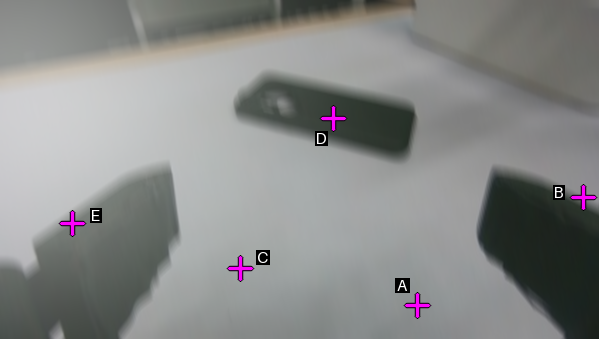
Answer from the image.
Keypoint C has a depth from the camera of 0.175 metres.
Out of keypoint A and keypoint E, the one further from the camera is keypoint A.
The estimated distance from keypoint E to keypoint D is 0.235 metres.
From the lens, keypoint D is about 0.276 metres away.
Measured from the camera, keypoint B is 0.230 metres away.
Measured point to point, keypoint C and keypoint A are 0.099 metres apart.
